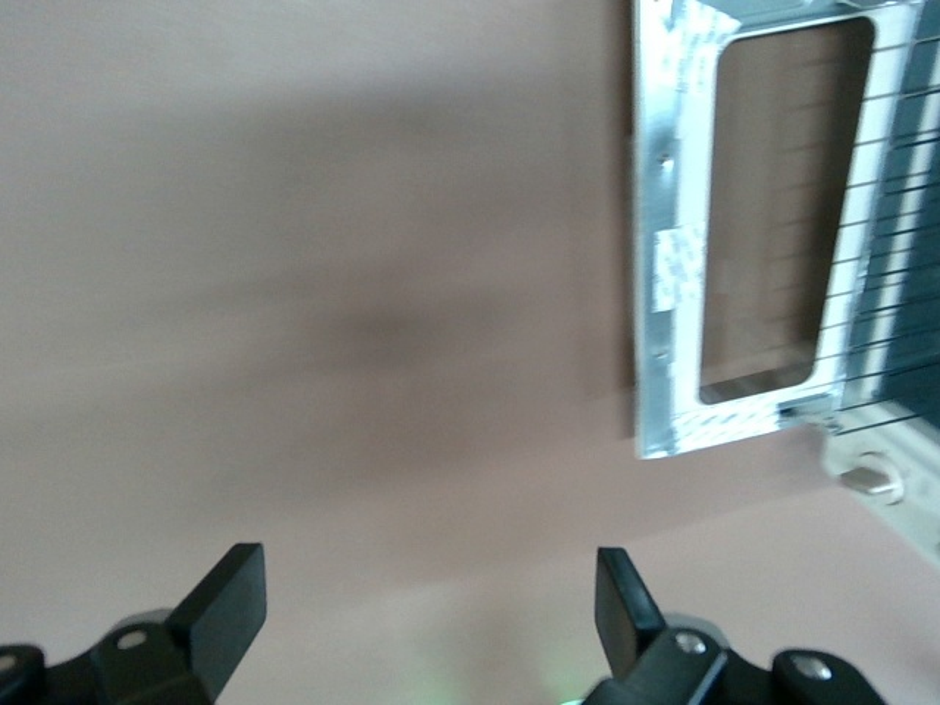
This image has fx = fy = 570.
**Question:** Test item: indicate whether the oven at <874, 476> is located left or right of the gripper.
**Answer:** right

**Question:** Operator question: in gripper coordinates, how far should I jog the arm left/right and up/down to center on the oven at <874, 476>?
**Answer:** 28.5 cm right; 6.2 cm down

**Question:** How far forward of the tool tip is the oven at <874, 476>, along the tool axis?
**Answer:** 23.0 cm

